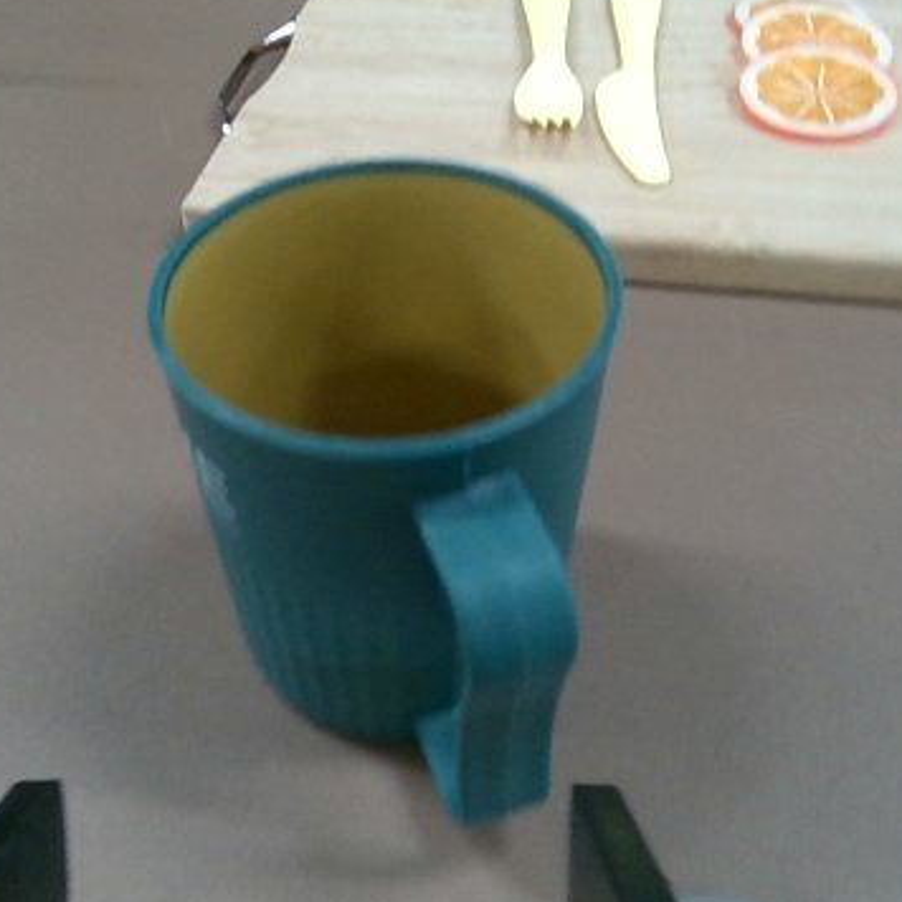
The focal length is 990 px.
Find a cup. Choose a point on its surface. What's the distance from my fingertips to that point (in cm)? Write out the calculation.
Where the fingertips would meet: at (316, 851), depth ~ 16.4 cm
Cup: at (386, 444), depth ~ 14.6 cm
Ahead = object depth - fingertip depth = 14.6 - 16.4 = -1.8 cm
Right of the fingertips ~ 1.2 cm
Down from the fingertips ~ -6.7 cm
Total distance = sqrt(ahead**2 + right**2 + down**2) = sqrt((-1.8)**2 + 1.2**2 + (-6.7)**2) = 7.0 cm
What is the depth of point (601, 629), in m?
0.23
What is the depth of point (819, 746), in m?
0.21
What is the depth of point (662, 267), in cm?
32.1
